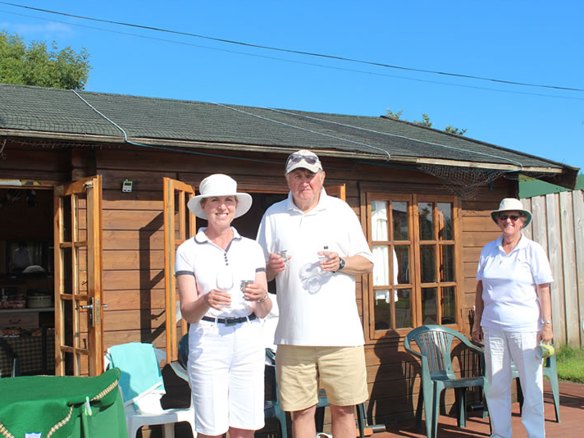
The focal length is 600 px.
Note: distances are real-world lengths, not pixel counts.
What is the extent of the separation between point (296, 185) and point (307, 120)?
4253mm

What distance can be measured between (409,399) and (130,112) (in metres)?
3.66

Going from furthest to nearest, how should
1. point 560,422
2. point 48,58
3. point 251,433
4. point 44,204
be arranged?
point 48,58 → point 44,204 → point 560,422 → point 251,433

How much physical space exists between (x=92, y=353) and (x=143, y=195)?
1253 mm

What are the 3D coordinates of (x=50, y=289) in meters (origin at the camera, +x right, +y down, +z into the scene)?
(-3.51, 1.03, 8.69)

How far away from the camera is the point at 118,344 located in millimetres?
4431

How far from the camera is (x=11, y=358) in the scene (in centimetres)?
505

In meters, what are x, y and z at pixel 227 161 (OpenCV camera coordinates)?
(-0.54, -0.48, 5.03)

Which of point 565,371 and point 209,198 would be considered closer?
point 209,198

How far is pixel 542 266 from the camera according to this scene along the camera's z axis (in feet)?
13.5

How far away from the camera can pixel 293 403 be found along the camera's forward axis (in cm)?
287

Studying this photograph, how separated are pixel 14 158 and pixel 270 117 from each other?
2.96 m

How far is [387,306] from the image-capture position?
5637 millimetres

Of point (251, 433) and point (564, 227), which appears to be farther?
point (564, 227)

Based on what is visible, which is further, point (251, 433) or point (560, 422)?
point (560, 422)

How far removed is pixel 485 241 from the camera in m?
6.17

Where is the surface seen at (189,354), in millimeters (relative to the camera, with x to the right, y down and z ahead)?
(-462, 614, 2724)

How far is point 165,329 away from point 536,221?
524 centimetres

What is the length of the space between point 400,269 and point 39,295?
5.16 meters

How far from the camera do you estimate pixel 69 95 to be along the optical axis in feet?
19.6

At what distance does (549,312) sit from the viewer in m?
4.10

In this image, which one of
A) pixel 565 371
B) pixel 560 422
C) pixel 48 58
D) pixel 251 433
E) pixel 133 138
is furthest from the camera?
pixel 48 58

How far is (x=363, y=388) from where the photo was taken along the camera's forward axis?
115 inches
